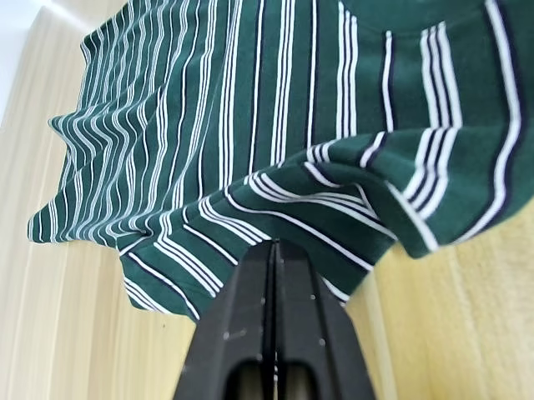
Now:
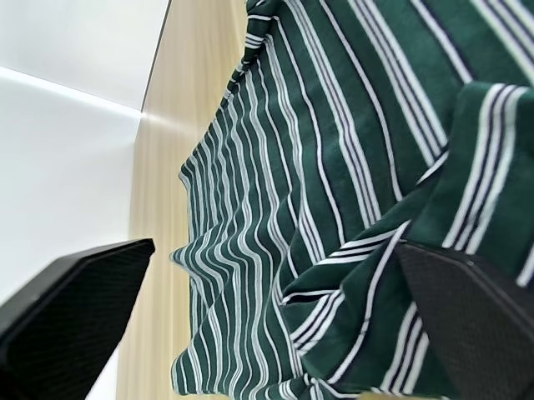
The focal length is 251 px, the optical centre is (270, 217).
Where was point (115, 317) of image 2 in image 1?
on the gripper
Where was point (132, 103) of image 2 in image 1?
out of view
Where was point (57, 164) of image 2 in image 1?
out of view
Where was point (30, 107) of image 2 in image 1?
out of view
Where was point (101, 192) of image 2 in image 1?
out of view
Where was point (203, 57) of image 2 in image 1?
out of view
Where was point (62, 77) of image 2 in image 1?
out of view
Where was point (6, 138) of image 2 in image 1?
out of view
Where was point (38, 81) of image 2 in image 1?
out of view
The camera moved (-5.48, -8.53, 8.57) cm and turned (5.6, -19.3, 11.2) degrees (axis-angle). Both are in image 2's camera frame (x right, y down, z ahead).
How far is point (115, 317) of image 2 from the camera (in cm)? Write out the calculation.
Match in image 1: it moves with the camera, so can't triangulate
Depth ≈ 7.0 cm
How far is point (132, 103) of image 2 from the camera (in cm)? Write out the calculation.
Match in image 1: out of view, so can't triangulate
Depth ≈ 80.5 cm
